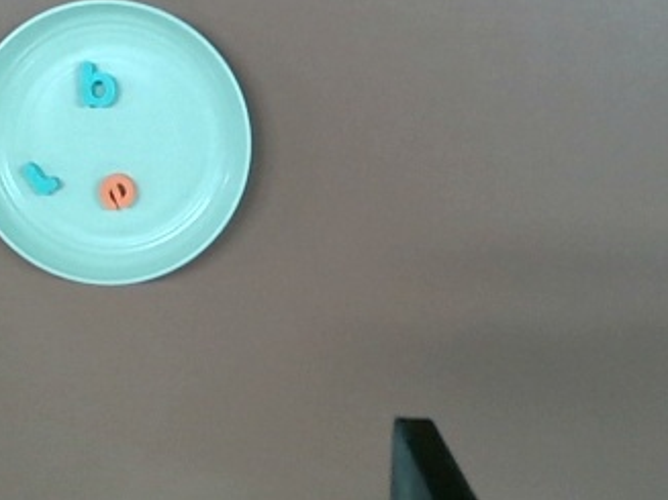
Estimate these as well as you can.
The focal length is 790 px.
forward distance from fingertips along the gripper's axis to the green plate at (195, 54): 15.3 in
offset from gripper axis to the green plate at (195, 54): 0.1 in to the left, 3.1 in up
